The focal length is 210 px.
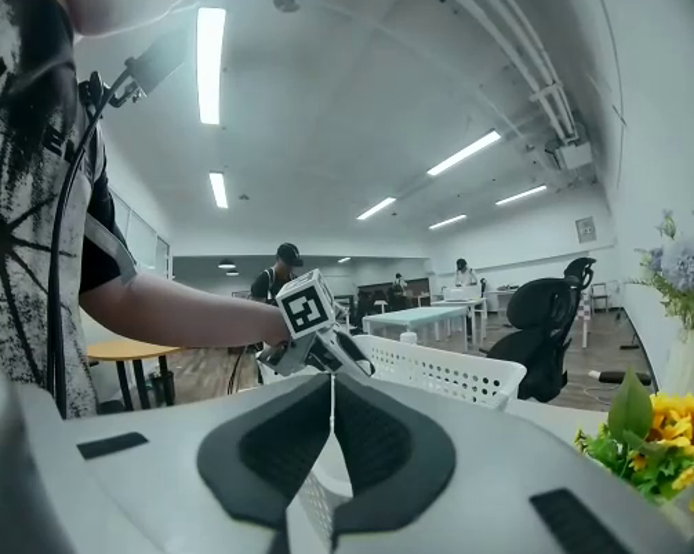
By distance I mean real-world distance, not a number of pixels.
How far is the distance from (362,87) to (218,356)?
5.074 meters

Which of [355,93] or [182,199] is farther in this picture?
[182,199]

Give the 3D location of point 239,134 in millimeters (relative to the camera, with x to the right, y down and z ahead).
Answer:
(-1704, -2299, 2681)

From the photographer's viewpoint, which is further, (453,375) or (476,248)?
(476,248)

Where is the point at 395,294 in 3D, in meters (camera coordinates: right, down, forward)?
(1.333, 0.479, 5.693)

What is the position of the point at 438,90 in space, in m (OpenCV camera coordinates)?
(1.298, -2.550, 2.159)

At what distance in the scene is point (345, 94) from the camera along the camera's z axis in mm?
2265

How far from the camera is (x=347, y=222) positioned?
570.6cm

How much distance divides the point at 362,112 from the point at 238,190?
10.377ft

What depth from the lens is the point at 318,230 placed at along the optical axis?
5.461 m

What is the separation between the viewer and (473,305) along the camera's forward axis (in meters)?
3.134

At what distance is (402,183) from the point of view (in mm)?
4754

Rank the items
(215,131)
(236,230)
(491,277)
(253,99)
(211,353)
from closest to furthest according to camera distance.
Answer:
(253,99) → (215,131) → (211,353) → (236,230) → (491,277)

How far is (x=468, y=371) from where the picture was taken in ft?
0.873

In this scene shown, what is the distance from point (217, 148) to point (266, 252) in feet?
8.832

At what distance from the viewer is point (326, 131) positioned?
2.949 metres

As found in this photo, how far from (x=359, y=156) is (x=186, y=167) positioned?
3.392 meters

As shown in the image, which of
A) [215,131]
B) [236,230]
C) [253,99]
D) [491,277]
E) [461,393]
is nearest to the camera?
[461,393]

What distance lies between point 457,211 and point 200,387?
6.967 meters

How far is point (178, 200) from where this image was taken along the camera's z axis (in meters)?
3.695

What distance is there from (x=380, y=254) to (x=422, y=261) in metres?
1.486

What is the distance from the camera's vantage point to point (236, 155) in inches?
124.34

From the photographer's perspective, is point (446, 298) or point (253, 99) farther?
point (446, 298)
